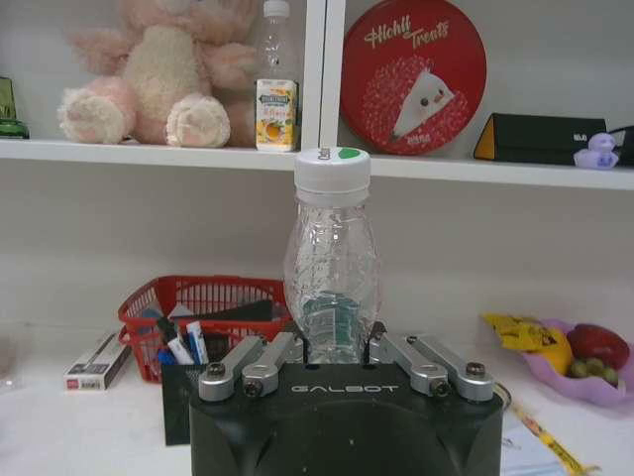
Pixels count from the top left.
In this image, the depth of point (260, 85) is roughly 438 mm.
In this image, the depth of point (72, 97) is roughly 418 mm.
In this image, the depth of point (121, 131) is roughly 458 mm.
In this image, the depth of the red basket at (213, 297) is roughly 700 mm.
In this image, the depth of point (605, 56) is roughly 612 mm.
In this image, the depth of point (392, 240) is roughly 692 mm.
